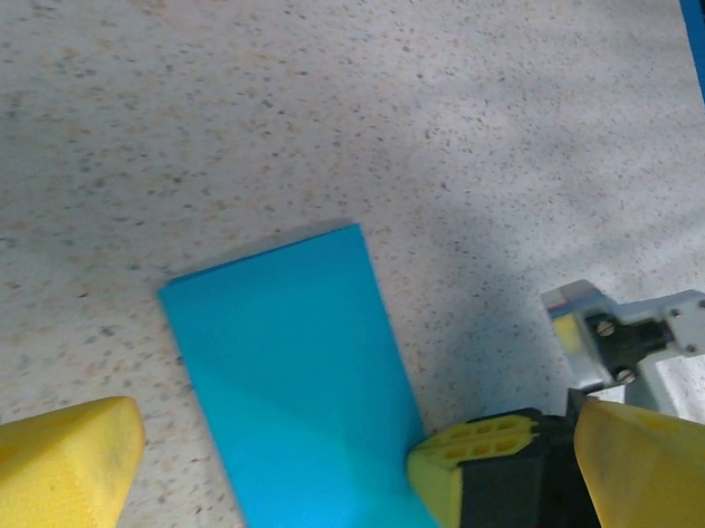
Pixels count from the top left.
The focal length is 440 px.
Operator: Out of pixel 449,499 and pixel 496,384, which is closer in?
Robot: pixel 449,499
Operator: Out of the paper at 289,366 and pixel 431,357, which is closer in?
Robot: the paper at 289,366
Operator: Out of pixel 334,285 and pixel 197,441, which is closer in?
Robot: pixel 197,441
